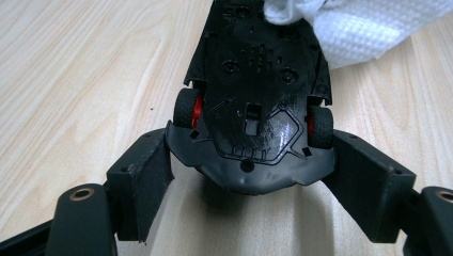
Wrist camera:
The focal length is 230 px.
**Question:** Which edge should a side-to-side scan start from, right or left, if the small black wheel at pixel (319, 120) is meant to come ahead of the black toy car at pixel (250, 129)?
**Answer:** right

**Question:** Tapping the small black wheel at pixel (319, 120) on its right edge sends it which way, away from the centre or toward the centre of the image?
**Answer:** toward the centre

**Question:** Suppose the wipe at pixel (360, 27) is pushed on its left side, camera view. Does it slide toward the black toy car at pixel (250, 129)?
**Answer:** no

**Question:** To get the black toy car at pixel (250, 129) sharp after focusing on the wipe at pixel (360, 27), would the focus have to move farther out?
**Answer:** no

